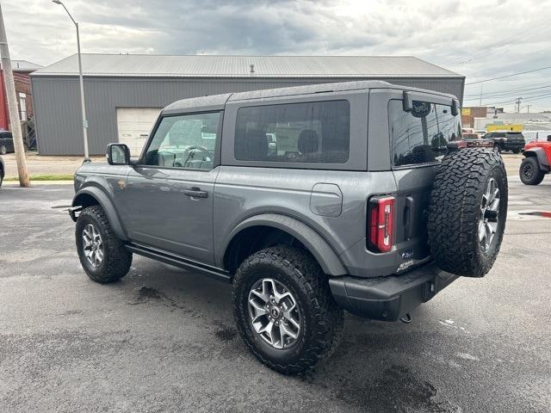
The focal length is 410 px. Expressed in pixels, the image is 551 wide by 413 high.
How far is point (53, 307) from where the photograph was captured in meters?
3.92

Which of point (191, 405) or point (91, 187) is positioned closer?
point (191, 405)

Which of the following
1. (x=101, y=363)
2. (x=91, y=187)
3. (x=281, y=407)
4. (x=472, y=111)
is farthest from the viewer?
(x=472, y=111)

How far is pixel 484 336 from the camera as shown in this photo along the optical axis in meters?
3.38

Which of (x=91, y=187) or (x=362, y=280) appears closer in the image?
(x=362, y=280)

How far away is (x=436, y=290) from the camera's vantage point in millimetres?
2811

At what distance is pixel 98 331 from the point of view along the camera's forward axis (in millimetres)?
3432

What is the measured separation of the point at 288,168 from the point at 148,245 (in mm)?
1907

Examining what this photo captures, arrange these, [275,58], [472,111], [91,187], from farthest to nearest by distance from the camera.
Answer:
1. [472,111]
2. [275,58]
3. [91,187]

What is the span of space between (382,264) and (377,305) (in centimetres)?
25

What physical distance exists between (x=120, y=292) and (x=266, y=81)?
78.5ft

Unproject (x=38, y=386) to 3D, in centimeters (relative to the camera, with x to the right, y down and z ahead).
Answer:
(-153, 117, 266)

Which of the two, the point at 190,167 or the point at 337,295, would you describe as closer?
the point at 337,295

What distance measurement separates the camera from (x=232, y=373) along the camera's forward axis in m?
2.84

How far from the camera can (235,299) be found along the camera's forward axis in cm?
306

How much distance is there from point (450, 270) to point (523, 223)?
6.04 meters

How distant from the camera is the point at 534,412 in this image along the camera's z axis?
2.43 metres

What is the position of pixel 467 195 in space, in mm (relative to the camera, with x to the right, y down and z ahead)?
(1178, -66, 2523)

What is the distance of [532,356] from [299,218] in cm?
207

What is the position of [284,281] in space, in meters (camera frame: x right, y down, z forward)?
(0.06, 0.50, 2.72)

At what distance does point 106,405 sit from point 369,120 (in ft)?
7.70

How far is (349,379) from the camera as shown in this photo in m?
2.78

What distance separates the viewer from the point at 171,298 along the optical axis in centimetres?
416
